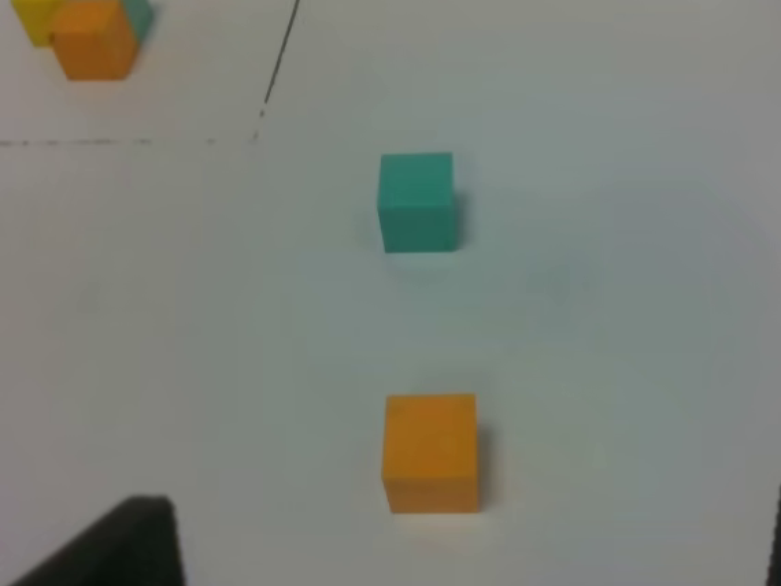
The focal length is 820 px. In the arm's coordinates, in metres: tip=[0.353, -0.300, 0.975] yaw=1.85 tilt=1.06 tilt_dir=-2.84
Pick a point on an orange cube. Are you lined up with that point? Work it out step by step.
Orange cube: at (429, 452)
Where the gripper would land if lowered vertically: below the picture
Error right in the picture ≈ -0.015 m
Error up in the picture ≈ 0.123 m
Picture right, in the arm's axes = (cos(yaw), sin(yaw)) = (cos(1.85), sin(1.85)) = (-0.276, 0.961)
Picture up, in the arm's axes = (-sin(yaw), cos(yaw)) = (-0.961, -0.276)
Move = error right * picture right + error up * picture up = -0.015 * (-0.276, 0.961) + 0.123 * (-0.961, -0.276) = (-0.114, -0.048) m
Goal = tip + move = (0.353, -0.300) + (-0.114, -0.048) = (0.239, -0.348) m
Distance to move = sqrt((-0.114)^2 + (-0.048)^2) = 0.124 m
Lined up (within 0.02 m)? 0.124 >= 0.02, so no
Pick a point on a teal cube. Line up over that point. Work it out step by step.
Teal cube: at (418, 203)
Where the gripper would land if lowered vertically: below the picture
Error right in the picture ≈ -0.020 m
Error up in the picture ≈ 0.273 m
Picture right, in the arm's axes = (cos(yaw), sin(yaw)) = (cos(1.85), sin(1.85)) = (-0.276, 0.961)
Picture up, in the arm's axes = (-sin(yaw), cos(yaw)) = (-0.961, -0.276)
Move = error right * picture right + error up * picture up = -0.020 * (-0.276, 0.961) + 0.273 * (-0.961, -0.276) = (-0.257, -0.095) m
Goal = tip + move = (0.353, -0.300) + (-0.257, -0.095) = (0.096, -0.395) m
Distance to move = sqrt((-0.257)^2 + (-0.095)^2) = 0.274 m
Lined up to begin with (within 0.02 m)? 0.274 >= 0.02, so no
